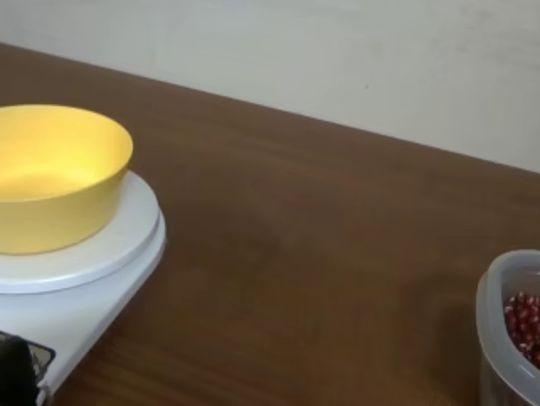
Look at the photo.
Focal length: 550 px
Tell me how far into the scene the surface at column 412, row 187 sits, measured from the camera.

52.3 cm

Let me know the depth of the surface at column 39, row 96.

59.8 cm

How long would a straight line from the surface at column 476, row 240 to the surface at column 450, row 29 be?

22.6 cm

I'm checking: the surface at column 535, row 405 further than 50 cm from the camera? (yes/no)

no

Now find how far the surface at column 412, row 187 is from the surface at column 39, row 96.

40.7 cm

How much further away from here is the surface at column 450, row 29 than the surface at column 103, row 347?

22.1 cm

